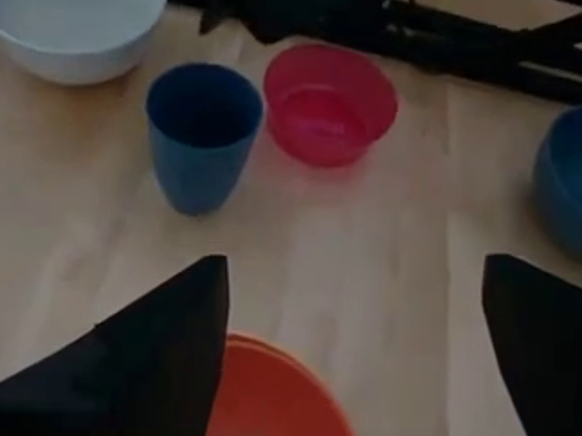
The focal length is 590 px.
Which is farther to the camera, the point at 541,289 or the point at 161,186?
the point at 161,186

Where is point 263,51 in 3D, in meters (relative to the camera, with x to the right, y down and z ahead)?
(-0.027, -0.170, 0.587)

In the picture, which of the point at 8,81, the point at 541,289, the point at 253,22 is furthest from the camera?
the point at 8,81

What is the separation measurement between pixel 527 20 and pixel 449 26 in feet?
0.44

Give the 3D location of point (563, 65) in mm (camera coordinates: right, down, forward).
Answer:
(308, -172, 642)

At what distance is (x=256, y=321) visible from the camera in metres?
0.44

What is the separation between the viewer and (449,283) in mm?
488

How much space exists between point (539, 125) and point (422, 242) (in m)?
0.22

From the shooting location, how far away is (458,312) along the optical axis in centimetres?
47.5

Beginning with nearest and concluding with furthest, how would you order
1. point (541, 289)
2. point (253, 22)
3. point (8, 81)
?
point (541, 289) → point (253, 22) → point (8, 81)

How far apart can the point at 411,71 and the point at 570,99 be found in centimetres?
18.2

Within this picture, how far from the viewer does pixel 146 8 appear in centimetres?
51.8

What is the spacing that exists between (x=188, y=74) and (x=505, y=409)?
0.34 meters

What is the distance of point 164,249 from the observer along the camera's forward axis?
0.46 meters

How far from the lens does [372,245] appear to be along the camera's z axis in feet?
1.62

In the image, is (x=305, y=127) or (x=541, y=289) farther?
(x=305, y=127)

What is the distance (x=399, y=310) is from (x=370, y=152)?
15.7 centimetres

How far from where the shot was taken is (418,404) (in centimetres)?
43.0

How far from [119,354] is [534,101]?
2.119 ft

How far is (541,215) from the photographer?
21.28 inches

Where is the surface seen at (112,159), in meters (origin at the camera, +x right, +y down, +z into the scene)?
(-0.149, -0.049, 0.487)

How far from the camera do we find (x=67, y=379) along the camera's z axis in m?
0.06
